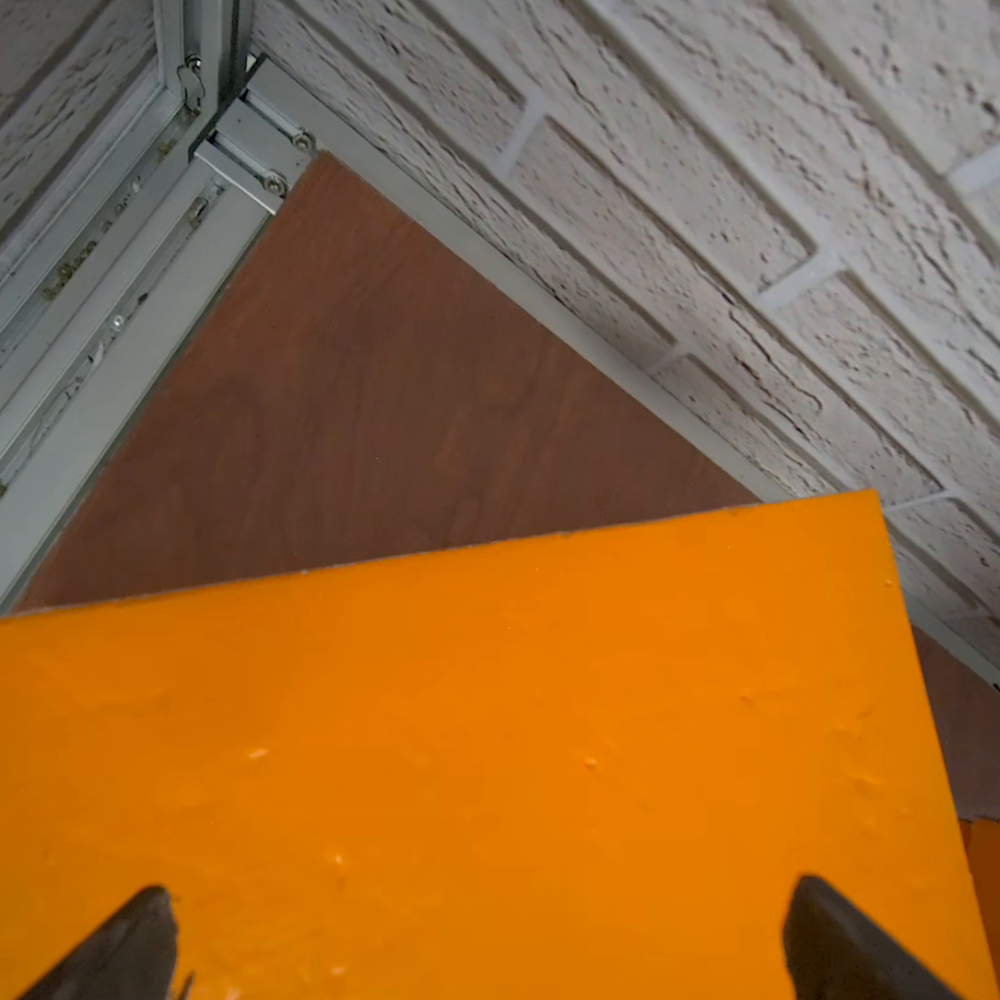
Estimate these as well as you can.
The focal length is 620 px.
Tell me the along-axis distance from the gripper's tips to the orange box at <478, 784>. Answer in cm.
Roughly 7 cm.
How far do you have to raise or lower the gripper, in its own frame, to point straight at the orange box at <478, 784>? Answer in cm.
Down: 5 cm.
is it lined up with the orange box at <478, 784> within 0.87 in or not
no
